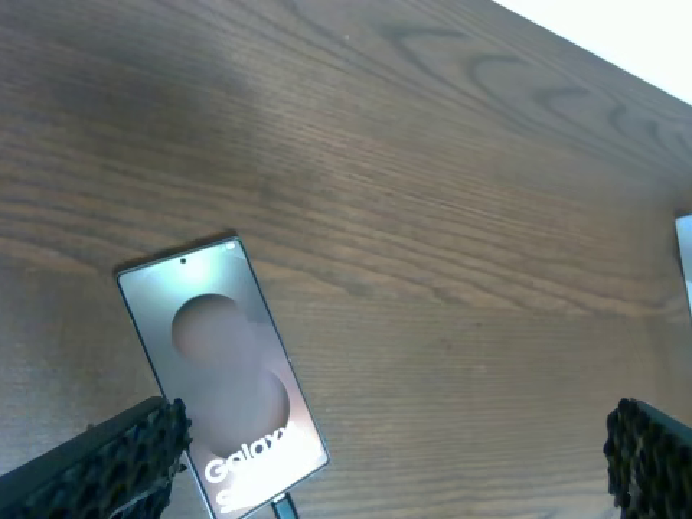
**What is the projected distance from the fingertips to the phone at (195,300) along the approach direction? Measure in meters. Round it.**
0.18

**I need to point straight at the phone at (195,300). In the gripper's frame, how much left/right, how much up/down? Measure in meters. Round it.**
left by 0.12 / down by 0.08

